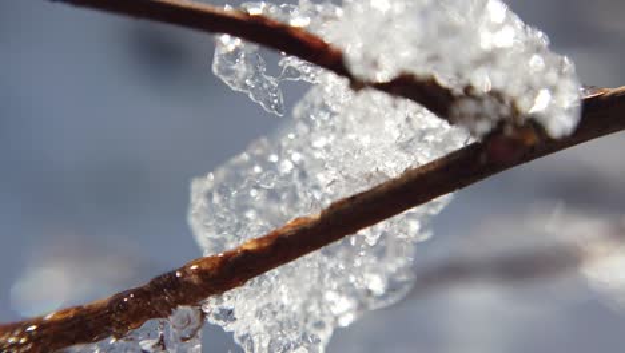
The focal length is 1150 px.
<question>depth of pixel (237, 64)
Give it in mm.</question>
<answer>126 millimeters</answer>
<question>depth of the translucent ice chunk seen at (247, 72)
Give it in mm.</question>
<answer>126 millimeters</answer>
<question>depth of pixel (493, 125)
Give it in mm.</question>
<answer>103 millimeters</answer>
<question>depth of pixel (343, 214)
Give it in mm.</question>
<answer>107 millimeters</answer>
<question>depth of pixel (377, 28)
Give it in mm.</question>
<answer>109 millimeters</answer>
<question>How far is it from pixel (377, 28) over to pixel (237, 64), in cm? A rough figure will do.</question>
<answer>2 centimeters</answer>
